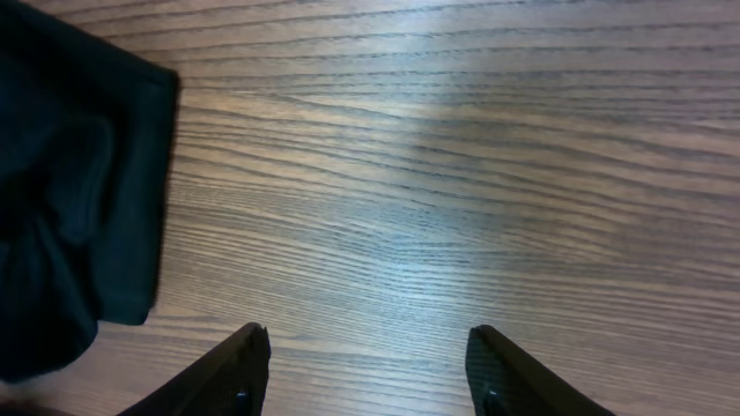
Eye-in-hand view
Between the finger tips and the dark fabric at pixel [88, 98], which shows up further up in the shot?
the dark fabric at pixel [88, 98]

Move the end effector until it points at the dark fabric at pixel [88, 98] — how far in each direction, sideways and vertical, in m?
0.164 to the left, 0.038 up

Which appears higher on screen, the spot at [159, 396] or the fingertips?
the fingertips

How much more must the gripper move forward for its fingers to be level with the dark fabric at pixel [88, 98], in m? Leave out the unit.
0.151

